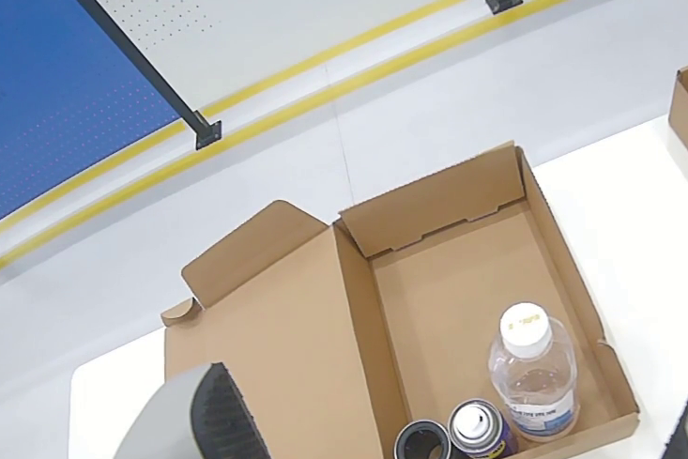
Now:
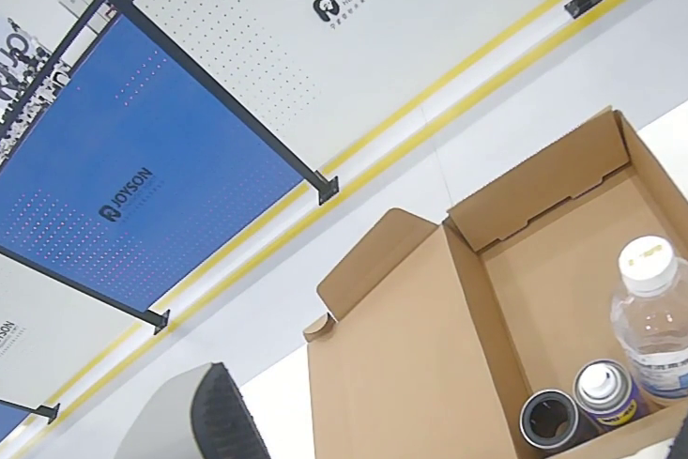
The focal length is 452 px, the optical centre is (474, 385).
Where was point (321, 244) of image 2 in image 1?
[193, 195]
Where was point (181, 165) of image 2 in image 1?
[30, 78]
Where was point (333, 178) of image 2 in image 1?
[216, 123]
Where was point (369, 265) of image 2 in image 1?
[246, 255]
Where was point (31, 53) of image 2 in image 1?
out of view
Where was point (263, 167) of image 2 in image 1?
[131, 95]
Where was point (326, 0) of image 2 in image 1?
out of view
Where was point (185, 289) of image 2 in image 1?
[18, 222]
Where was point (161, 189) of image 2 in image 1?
[2, 102]
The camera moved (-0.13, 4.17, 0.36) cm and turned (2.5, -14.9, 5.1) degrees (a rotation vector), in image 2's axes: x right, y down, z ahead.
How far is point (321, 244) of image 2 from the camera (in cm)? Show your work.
Same point in image 1: (193, 195)
Lens distortion: too large to triangulate
Depth by eye ≈ 225.2 cm
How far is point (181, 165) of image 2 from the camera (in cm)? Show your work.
Same point in image 1: (30, 78)
Lens distortion: too large to triangulate
Depth by eye ≈ 213.7 cm
